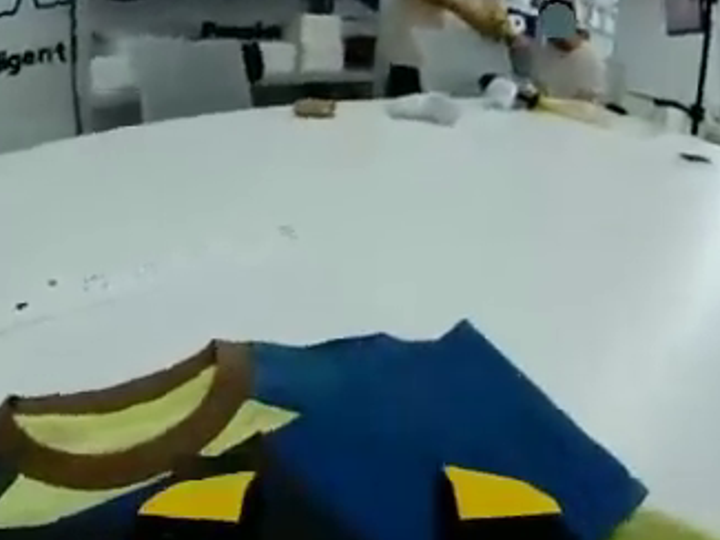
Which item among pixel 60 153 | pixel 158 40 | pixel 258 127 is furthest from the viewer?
pixel 158 40

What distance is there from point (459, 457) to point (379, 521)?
0.153ft

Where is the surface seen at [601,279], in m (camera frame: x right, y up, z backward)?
(0.195, -0.008, -0.345)

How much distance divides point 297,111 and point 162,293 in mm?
649

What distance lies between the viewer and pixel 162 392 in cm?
21.1

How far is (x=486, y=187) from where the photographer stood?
0.535 metres

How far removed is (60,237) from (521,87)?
1.155m

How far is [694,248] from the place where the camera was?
420mm

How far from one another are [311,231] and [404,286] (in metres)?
0.113

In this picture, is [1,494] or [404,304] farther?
[404,304]

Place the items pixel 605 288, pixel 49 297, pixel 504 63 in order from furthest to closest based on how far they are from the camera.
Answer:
pixel 504 63 > pixel 605 288 > pixel 49 297

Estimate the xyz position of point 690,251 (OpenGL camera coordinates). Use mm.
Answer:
(352, 19, -412)

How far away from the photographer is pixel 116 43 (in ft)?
5.394

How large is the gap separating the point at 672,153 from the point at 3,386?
4.002 feet

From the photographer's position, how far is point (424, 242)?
0.389 meters

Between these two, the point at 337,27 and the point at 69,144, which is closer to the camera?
the point at 69,144

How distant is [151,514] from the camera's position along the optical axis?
8.2 cm

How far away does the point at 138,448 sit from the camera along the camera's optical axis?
0.179 m

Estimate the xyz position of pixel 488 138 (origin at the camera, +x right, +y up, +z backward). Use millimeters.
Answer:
(229, 234, -794)

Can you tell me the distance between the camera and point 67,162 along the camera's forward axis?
58.0 cm

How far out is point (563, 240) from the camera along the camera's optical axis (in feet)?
1.351

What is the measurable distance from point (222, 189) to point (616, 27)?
5.191m

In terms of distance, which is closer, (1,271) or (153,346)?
(153,346)
